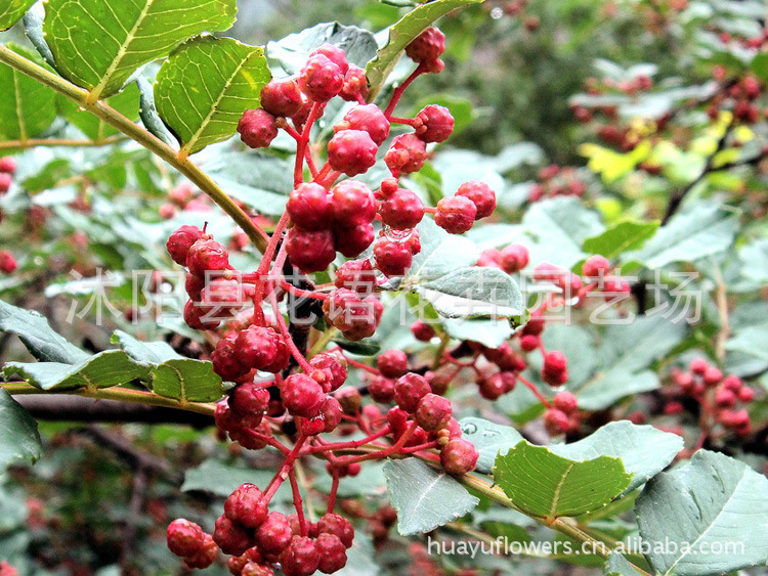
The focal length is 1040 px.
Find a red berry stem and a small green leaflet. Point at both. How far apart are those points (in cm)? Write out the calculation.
Red berry stem: pixel (347, 444), depth ≈ 14.3 cm
Small green leaflet: pixel (558, 481), depth ≈ 13.5 cm
Offset across the image ≈ 2.8 cm
Depth offset = 14.3 - 13.5 = 0.8 cm
Total distance = √(offset across the image² + depth offset²) = √(2.8² + 0.8²) = 2.9 cm
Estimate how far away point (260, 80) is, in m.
0.136
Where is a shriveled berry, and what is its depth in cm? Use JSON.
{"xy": [366, 122], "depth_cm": 13.2}
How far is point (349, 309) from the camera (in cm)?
13.4
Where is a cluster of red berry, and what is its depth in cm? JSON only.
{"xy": [712, 396], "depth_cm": 24.0}
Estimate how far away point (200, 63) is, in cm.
13.4
